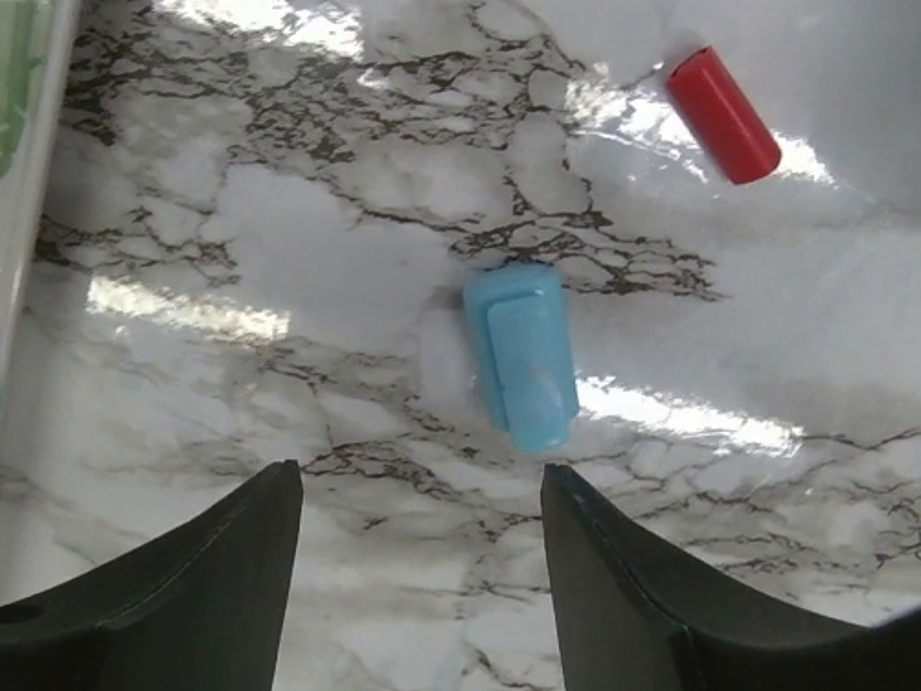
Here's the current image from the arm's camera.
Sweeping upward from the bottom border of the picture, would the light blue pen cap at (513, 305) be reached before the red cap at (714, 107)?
yes
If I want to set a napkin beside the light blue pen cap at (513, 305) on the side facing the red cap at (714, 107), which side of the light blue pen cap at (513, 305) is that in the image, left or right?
right
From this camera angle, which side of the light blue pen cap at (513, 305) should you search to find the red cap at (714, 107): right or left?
right
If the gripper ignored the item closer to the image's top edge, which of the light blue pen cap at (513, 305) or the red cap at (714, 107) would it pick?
the light blue pen cap
